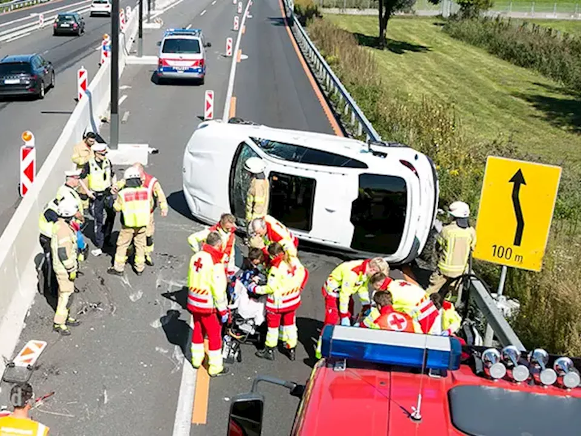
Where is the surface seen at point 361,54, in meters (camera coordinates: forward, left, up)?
(31.83, -2.90, 6.75)

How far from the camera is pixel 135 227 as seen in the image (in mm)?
10901

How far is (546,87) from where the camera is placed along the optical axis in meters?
38.2

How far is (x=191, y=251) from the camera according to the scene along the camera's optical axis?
1223cm

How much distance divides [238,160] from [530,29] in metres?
45.4

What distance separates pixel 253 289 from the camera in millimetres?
8617

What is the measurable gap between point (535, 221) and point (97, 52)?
32.5 m

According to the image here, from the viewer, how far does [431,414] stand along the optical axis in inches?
155

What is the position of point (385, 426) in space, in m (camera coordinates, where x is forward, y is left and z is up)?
(3.83, -0.47, -1.03)

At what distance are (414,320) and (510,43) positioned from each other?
4301 centimetres

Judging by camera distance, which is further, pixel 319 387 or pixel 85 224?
pixel 85 224

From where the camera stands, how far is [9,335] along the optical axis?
29.0 ft

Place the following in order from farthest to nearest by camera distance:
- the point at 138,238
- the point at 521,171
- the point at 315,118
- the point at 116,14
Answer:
the point at 315,118, the point at 116,14, the point at 138,238, the point at 521,171

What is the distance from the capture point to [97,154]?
12052 mm

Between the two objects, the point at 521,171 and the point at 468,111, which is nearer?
the point at 521,171

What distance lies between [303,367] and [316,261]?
3.35 metres

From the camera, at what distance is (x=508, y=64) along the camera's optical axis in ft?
148

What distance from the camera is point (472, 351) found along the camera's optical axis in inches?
187

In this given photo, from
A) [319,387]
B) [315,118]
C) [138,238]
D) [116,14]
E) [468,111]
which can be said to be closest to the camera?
[319,387]

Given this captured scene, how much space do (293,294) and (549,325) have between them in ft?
9.71

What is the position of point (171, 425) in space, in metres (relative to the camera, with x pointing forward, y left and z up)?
(7.64, 1.18, -2.06)

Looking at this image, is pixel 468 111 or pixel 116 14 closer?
pixel 116 14

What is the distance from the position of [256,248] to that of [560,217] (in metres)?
8.94
